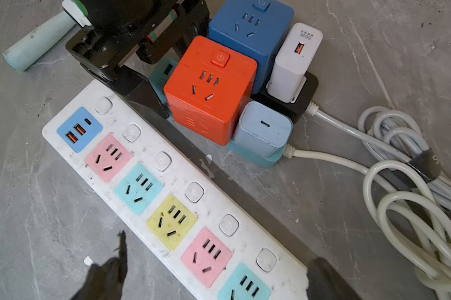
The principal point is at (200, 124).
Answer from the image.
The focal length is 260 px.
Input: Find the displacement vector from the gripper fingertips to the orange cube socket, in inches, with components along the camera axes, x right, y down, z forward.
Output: [0.0, -3.0, 4.2]
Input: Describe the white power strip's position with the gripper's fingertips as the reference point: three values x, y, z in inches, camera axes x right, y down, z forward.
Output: [-1.5, 0.8, 5.4]
